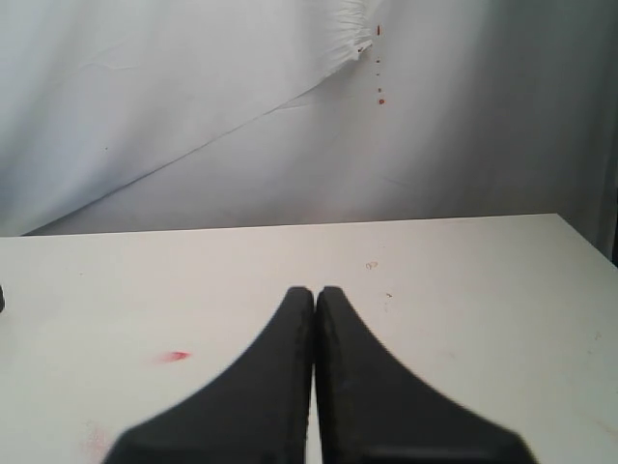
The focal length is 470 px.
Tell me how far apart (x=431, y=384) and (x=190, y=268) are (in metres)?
0.33

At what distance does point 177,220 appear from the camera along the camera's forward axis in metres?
0.97

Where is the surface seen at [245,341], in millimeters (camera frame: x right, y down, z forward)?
(-61, 125, 460)

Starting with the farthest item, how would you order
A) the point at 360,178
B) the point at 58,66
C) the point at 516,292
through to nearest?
the point at 360,178, the point at 58,66, the point at 516,292

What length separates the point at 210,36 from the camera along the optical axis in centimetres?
82.8

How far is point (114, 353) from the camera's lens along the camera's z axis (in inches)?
18.09

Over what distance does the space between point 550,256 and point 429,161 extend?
15.76 inches

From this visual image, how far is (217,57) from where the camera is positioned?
2.763 feet

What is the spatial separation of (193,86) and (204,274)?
41.6 cm

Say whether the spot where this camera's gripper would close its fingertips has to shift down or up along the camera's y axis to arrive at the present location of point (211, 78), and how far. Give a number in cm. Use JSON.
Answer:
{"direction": "up", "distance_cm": 27.3}

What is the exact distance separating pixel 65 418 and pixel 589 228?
3.189 ft

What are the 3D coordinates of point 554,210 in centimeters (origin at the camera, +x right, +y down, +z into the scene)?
(49.2, -0.4, 95.8)

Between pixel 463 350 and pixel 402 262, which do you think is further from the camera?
pixel 402 262

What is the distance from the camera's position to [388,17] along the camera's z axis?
0.84 m

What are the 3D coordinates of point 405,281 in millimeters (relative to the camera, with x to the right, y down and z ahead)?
(109, 79, 539)

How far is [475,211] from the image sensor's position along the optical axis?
97.6cm

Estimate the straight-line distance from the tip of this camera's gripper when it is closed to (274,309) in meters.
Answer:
0.39

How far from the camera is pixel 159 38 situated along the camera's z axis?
0.82m

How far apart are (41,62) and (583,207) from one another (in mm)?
1039

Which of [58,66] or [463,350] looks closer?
[463,350]

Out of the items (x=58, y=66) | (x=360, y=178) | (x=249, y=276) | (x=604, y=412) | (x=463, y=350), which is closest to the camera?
(x=604, y=412)

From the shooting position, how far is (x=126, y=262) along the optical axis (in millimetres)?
623

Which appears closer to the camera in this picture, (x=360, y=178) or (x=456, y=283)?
(x=456, y=283)

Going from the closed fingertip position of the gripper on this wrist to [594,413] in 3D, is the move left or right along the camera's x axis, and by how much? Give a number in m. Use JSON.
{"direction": "right", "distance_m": 0.215}

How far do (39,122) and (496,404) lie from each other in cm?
85.2

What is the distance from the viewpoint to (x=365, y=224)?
68.2 centimetres

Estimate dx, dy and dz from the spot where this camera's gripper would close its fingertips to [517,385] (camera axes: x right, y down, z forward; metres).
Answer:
(0.169, 0.107, 0.272)
